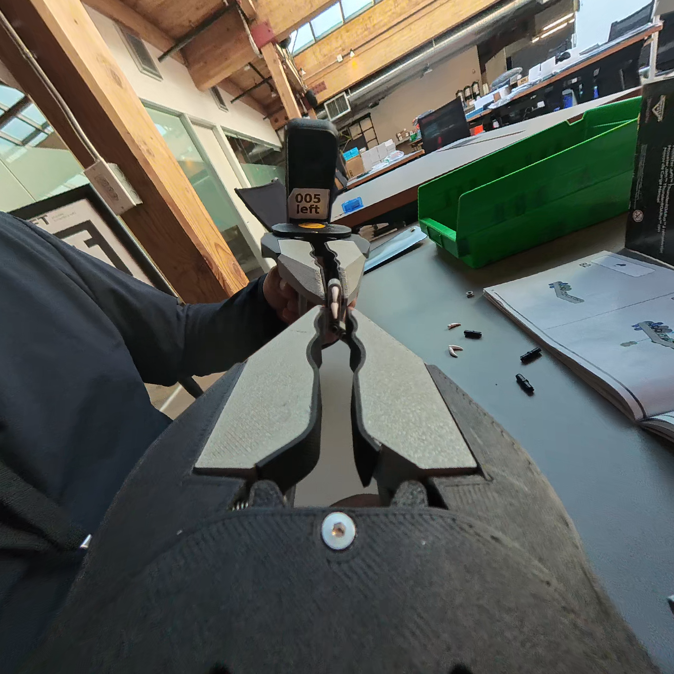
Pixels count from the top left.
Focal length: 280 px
Prompt: Farther one, the green bin @ (529, 204) or the surface at (628, 11)?
Options: the surface at (628, 11) | the green bin @ (529, 204)
Response: the surface at (628, 11)

Prompt: Farther one, the surface at (184, 282) or the surface at (496, 436)?
Options: the surface at (184, 282) | the surface at (496, 436)
Response: the surface at (184, 282)

Prompt: Farther one, the surface at (300, 468) or the surface at (17, 409)?
Options: the surface at (300, 468) | the surface at (17, 409)
Response: the surface at (17, 409)

Prompt: Farther one, the surface at (543, 264) or the surface at (600, 312)?
Options: the surface at (600, 312) | the surface at (543, 264)
Response: the surface at (543, 264)

